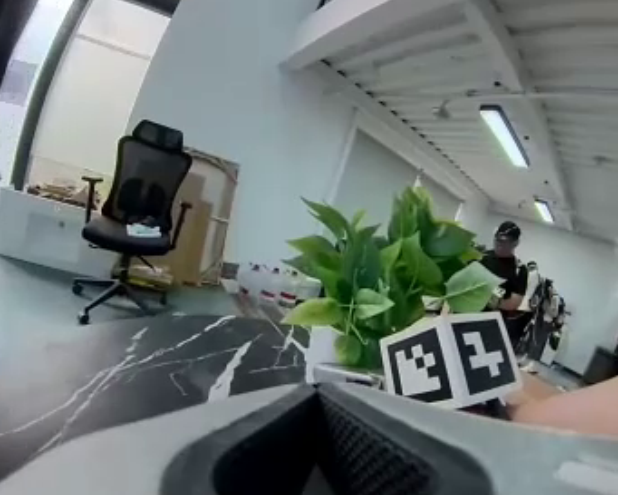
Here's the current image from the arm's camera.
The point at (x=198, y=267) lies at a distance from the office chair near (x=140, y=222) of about 0.96 metres.
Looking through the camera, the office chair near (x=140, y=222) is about 1.59 metres away.
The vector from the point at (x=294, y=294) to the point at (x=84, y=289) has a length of 2.30 metres.
